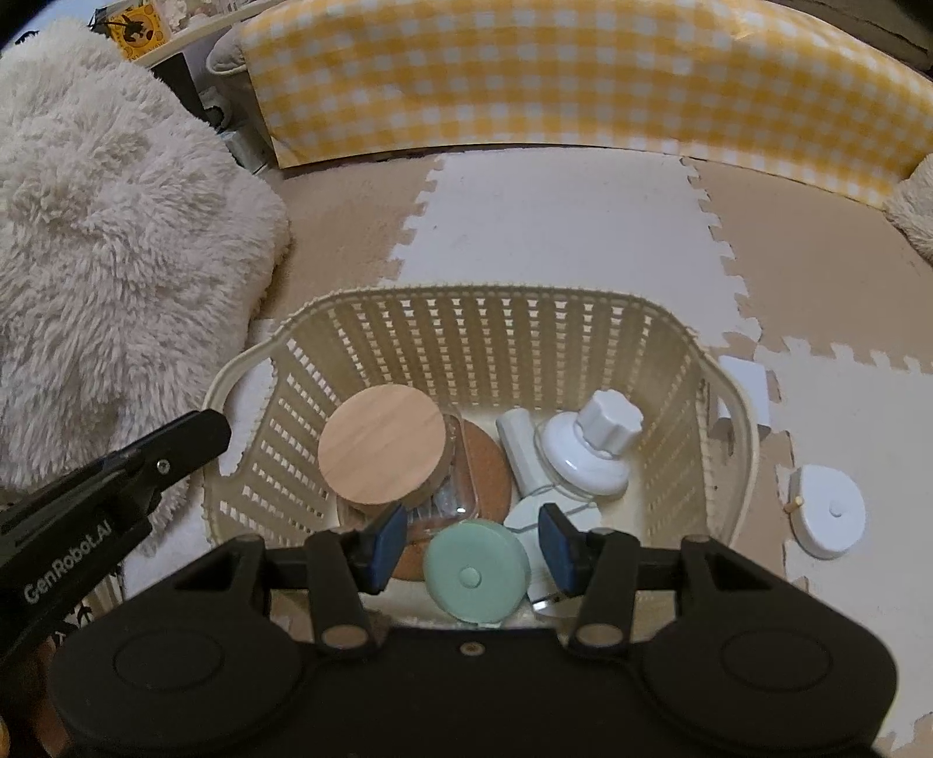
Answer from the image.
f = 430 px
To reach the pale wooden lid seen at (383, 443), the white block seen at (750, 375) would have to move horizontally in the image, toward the left.
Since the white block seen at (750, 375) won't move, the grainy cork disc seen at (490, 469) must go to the right in the image to meet it.
